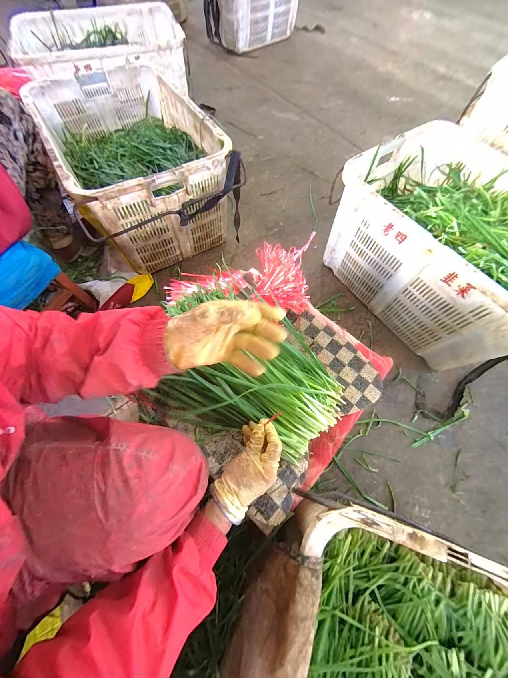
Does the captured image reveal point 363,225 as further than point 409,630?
Yes

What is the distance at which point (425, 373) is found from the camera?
0.783 m

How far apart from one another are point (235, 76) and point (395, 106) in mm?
1073

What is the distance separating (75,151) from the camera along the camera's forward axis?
86.8cm

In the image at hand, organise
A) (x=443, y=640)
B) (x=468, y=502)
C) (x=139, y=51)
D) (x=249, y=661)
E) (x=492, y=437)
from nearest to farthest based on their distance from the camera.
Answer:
(x=249, y=661), (x=443, y=640), (x=468, y=502), (x=492, y=437), (x=139, y=51)

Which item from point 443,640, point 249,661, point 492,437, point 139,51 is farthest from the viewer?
point 139,51

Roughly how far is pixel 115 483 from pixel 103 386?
10.3 cm

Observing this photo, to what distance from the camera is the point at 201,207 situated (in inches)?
27.78

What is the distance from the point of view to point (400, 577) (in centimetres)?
41.0

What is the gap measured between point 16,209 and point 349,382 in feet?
2.826

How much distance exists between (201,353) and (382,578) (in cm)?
52.4

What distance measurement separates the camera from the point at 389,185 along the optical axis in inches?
32.31

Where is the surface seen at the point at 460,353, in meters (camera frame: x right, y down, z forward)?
(0.590, 0.042, 0.652)

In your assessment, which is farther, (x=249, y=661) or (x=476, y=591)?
(x=476, y=591)

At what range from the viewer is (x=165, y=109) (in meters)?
0.922

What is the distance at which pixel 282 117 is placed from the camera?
4.577ft

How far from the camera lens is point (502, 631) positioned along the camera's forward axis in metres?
0.388

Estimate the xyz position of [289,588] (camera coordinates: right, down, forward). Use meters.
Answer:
(0.047, 0.331, 0.304)

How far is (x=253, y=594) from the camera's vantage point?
0.397m

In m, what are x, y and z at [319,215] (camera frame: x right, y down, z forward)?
(0.309, -0.585, 1.087)

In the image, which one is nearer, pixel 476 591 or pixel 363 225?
pixel 476 591

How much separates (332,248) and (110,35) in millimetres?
1605

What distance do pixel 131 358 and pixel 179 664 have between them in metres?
0.576
